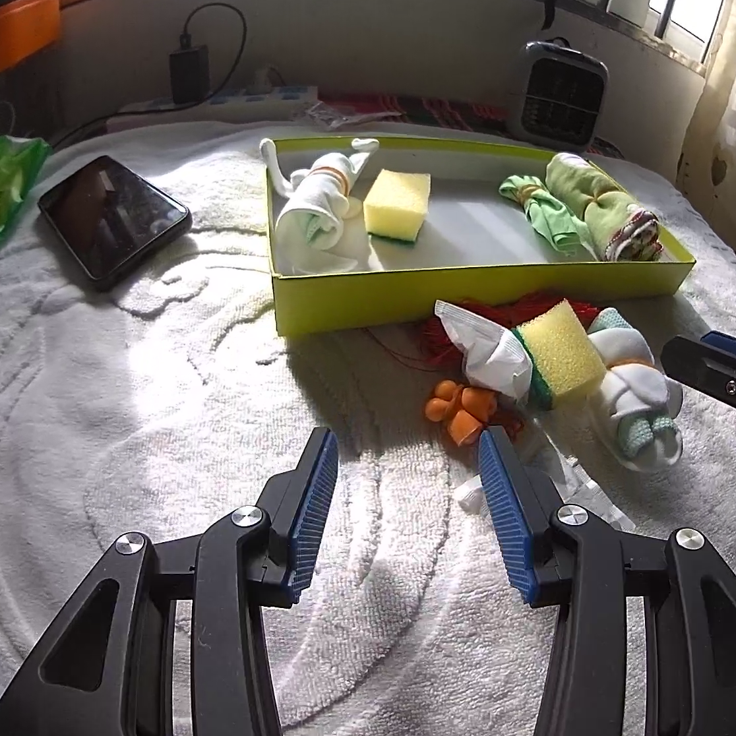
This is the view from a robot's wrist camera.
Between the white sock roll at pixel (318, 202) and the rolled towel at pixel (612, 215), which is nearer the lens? The white sock roll
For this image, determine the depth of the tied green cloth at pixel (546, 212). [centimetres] Approximately 26.1 centimetres
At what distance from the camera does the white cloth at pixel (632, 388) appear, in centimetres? Approximately 15.5 centimetres
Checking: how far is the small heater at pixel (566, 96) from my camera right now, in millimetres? Approximately 391 millimetres
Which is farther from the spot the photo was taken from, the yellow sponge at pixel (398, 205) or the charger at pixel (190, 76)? The charger
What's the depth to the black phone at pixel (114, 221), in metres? Approximately 0.203 metres
